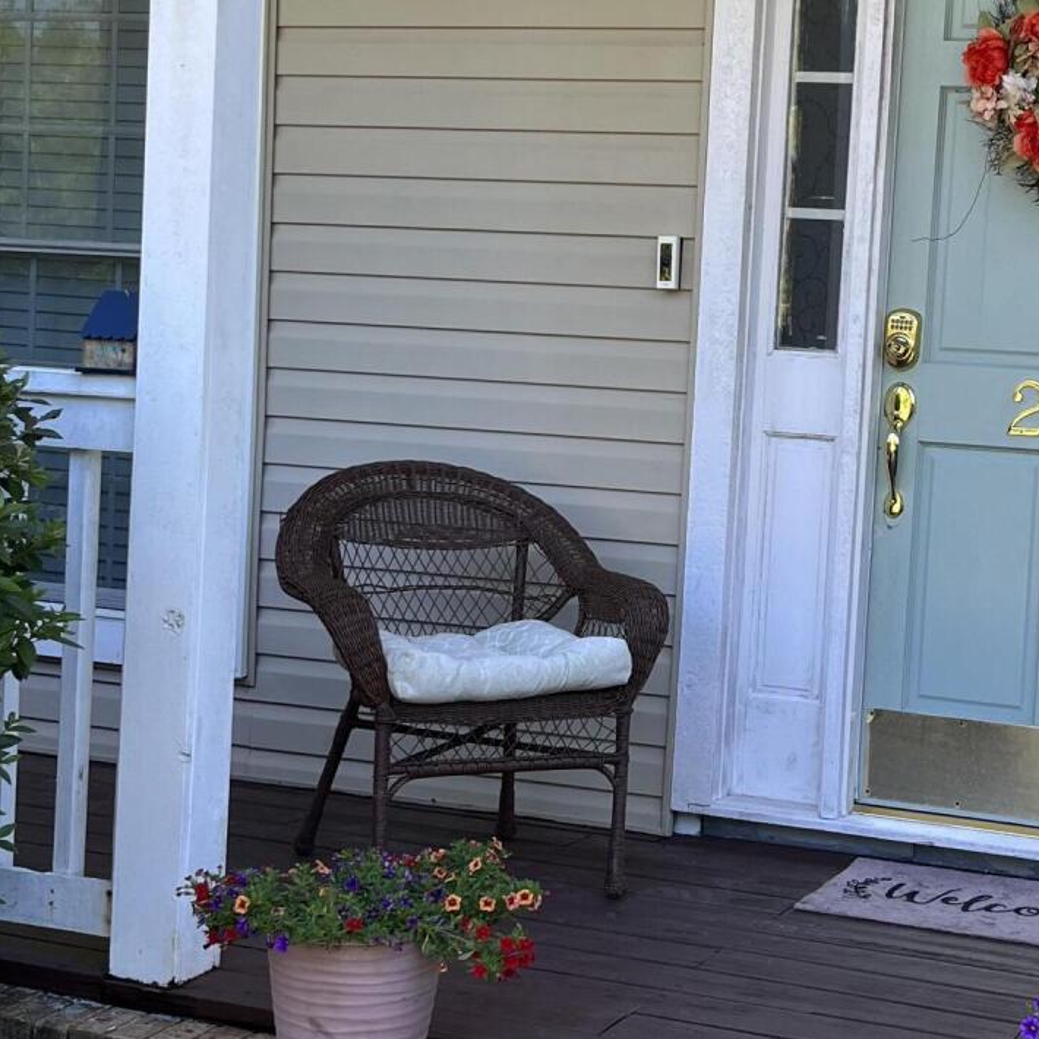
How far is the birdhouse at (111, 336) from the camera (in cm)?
375.1
